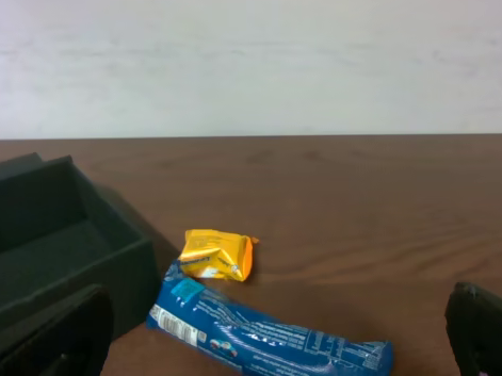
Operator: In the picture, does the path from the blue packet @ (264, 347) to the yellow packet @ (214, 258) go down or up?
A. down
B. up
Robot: B.
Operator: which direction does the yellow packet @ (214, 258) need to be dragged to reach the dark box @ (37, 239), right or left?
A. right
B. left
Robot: B.
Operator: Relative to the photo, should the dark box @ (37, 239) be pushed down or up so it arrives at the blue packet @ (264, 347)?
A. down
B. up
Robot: A.
